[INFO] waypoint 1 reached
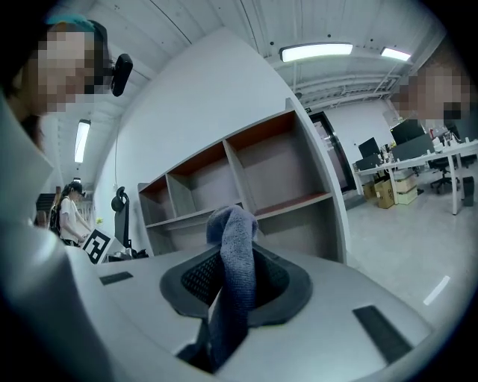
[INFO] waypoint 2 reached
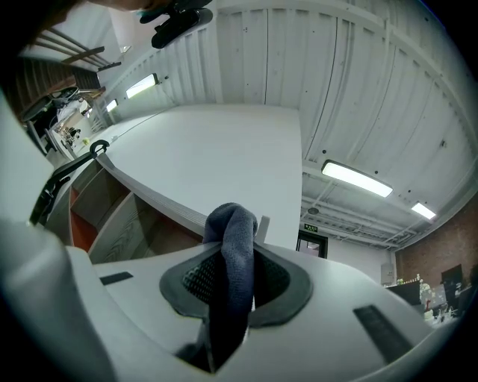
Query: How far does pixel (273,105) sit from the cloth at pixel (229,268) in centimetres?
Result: 164.5 centimetres
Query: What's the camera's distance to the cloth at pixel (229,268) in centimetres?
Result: 7.1 centimetres
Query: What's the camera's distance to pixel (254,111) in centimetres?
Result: 96.8 centimetres
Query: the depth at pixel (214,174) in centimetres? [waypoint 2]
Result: 39.0 centimetres
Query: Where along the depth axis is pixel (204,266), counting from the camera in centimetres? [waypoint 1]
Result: 6.8 centimetres
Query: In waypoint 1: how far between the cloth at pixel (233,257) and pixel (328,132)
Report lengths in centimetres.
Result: 377.9 centimetres
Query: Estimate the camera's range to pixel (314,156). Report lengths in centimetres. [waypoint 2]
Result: 147.8 centimetres
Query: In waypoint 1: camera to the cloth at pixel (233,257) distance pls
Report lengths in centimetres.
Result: 7.9 centimetres
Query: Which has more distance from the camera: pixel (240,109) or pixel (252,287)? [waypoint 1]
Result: Pixel (240,109)
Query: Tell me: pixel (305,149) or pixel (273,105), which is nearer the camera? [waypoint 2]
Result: Pixel (273,105)
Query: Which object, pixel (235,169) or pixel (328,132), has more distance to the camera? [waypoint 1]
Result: Pixel (328,132)
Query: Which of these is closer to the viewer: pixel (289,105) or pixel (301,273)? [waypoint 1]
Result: Pixel (301,273)
